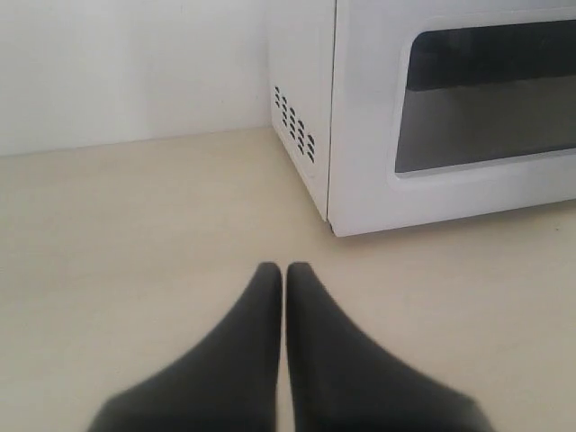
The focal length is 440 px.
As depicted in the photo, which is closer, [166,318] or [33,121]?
[166,318]

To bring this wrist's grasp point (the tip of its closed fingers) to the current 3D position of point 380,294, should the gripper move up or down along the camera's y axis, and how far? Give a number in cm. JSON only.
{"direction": "down", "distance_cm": 4.5}

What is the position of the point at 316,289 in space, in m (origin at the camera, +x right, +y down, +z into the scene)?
(0.007, 0.021, 0.100)

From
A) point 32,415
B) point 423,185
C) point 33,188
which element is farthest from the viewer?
point 33,188

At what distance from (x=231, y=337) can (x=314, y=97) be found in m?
0.334

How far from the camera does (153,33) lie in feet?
1.766

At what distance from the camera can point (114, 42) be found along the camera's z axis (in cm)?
53.4

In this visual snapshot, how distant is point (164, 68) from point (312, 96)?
0.830 feet

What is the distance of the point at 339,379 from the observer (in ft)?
0.206

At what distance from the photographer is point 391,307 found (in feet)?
1.101

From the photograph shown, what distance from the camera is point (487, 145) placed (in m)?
0.404

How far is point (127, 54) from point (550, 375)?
529 millimetres

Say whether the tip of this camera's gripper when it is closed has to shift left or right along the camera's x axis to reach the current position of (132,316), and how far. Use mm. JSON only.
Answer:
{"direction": "left", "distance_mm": 119}

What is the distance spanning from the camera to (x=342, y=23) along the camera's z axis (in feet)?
0.989

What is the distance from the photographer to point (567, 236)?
403mm

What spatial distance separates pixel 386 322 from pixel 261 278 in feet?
0.803

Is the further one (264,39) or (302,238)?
(264,39)

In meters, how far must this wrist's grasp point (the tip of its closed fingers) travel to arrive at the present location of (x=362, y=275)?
0.255

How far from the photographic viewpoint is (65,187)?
0.514m

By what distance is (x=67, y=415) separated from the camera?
0.274 m

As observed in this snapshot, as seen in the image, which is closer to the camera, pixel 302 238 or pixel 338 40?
pixel 338 40

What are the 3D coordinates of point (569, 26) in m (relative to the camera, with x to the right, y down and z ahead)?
(0.227, -0.136, 0.358)

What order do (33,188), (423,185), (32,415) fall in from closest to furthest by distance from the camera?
1. (32,415)
2. (423,185)
3. (33,188)

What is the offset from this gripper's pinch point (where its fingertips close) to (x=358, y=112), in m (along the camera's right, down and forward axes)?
(0.052, -0.094, 0.209)

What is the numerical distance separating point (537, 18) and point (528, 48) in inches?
1.08

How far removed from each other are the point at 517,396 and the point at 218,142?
1.474 feet

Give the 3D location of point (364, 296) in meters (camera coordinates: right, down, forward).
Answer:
(0.060, 0.078, 0.346)
